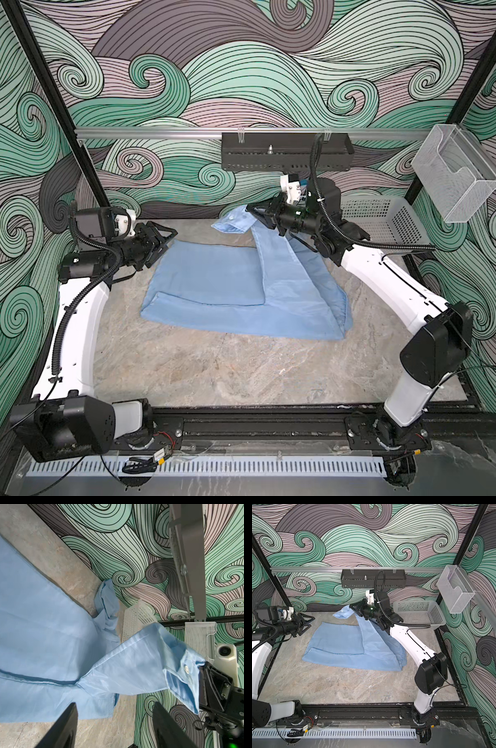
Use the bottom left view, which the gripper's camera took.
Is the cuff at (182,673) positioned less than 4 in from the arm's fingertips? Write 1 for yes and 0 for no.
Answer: 0
